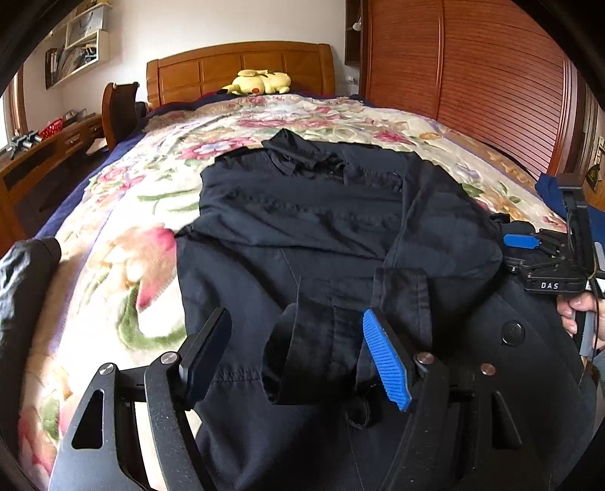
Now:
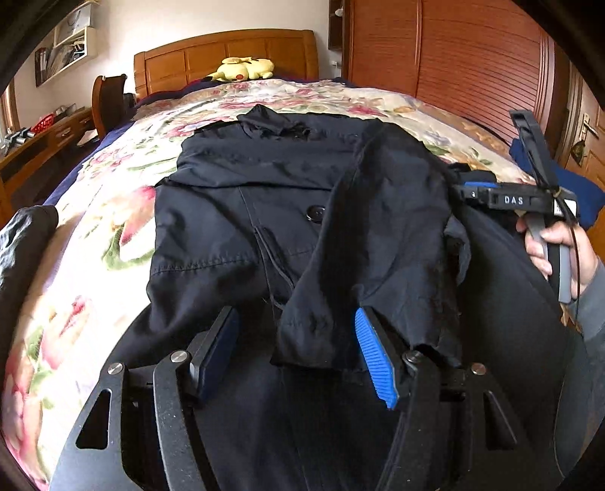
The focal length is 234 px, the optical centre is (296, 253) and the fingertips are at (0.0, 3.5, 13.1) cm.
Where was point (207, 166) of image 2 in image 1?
[238, 215]
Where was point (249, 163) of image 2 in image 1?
[288, 213]
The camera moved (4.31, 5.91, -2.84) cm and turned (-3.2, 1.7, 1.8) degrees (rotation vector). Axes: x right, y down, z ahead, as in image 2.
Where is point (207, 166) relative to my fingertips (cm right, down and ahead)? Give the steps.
In image 1: (238, 215)
Lens distortion: too large to triangulate
Depth by eye ≈ 27.3 cm
Right of the camera ≈ -11.6 cm
Down from the camera ≈ -11.4 cm
From the fingertips = (right, down, depth) − fingertips = (-11.6, -11.4, 27.3) − (0.0, 3.5, 13.1) = (-11.6, -14.9, 14.2) cm
Is that point where the fingertips would close? no
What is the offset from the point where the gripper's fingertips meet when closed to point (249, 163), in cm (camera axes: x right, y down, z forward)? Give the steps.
In image 1: (288, 213)
Lens distortion: too large to triangulate
Depth by eye ≈ 29.4 cm
Right of the camera ≈ -6.3 cm
Down from the camera ≈ -12.2 cm
From the fingertips = (right, down, depth) − fingertips = (-6.3, -12.2, 29.4) − (0.0, 3.5, 13.1) = (-6.3, -15.7, 16.3) cm
Is that point where the fingertips would close? no
